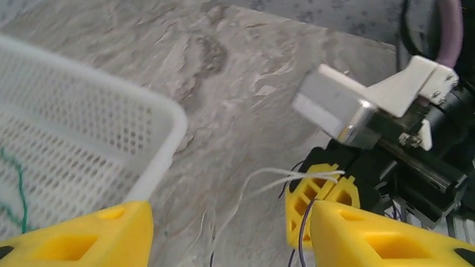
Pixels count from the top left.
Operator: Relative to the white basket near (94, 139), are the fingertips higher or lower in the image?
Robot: lower
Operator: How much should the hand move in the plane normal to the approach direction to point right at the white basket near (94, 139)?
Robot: left 17.1 centimeters, then down 13.7 centimeters
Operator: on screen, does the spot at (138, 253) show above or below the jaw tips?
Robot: below
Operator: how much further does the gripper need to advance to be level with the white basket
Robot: 25.9 centimeters
